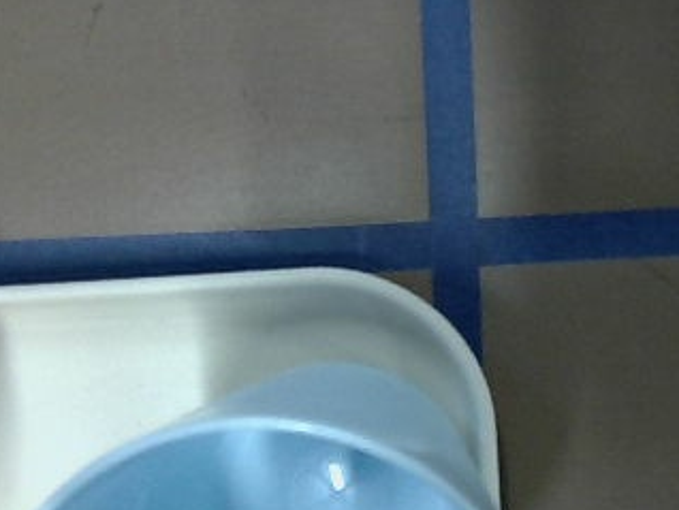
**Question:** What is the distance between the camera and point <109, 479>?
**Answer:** 0.161 m

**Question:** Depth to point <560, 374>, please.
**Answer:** 0.204 m

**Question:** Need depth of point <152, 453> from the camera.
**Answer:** 0.180 m

